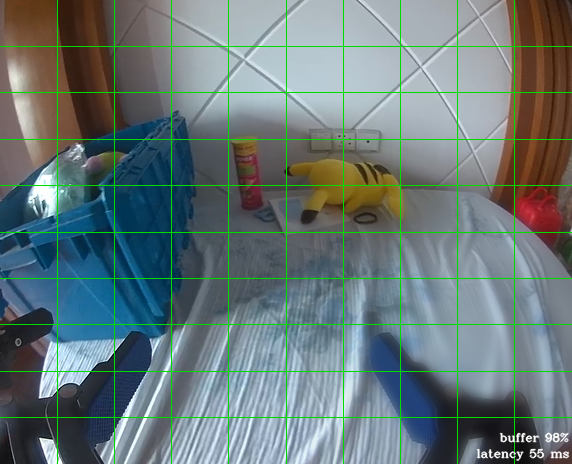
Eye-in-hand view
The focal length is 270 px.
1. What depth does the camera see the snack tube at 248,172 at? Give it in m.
0.701
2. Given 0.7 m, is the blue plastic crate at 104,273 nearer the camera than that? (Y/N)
Y
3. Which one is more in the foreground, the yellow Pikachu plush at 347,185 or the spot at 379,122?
yellow Pikachu plush at 347,185
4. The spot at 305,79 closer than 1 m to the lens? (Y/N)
Y
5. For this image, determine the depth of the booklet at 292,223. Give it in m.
0.685
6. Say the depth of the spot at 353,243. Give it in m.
0.617
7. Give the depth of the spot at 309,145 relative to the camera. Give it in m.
0.878
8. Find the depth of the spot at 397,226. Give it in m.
0.669
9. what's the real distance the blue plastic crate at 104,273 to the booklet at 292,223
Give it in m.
0.476
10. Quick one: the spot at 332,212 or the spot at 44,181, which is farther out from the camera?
spot at 332,212
